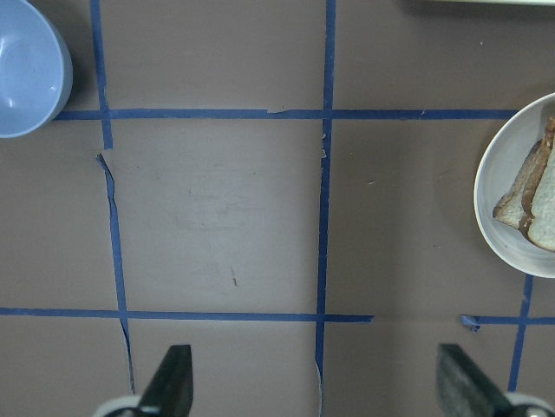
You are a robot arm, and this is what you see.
Input: hey which is further back, the point at (301,149) or the point at (56,366)
Output: the point at (56,366)
Input: Which is at less depth: the point at (47,36) or the point at (257,364)?
Output: the point at (47,36)
Input: Tell me how far into the scene the point at (513,170) sits, measured from the camera. [centimeters]
Output: 43.6 cm
Input: Report the depth value at the point at (519,230). [centimeters]
Output: 43.3 cm
Input: What is the Euclidean distance between the point at (301,105) and the point at (301,149) (centimeters)?
Output: 4.7 cm
Input: i need the depth for the point at (301,105)
[centimeters]
Output: 43.5 cm
Input: how far away is the point at (257,364) from the point at (47,36)
[centimeters]
Output: 44.2 cm
Input: Let me check the distance from the point at (519,230) to the point at (513,170). [centimeters]
Output: 6.5 cm
